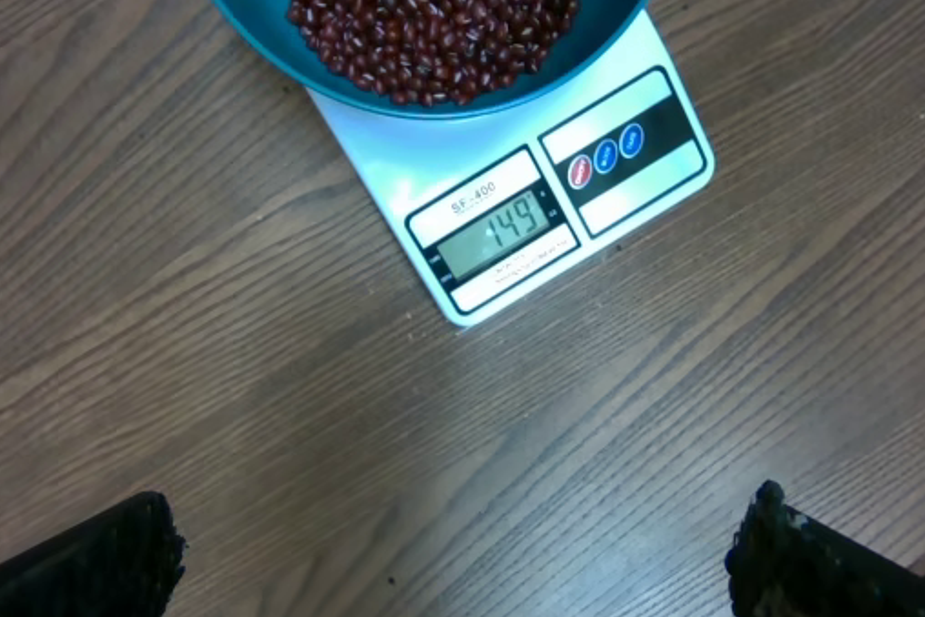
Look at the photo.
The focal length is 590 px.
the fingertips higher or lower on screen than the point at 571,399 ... lower
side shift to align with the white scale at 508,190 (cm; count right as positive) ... 1.9
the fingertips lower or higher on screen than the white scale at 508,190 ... lower
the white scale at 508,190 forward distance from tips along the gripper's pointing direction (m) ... 0.207
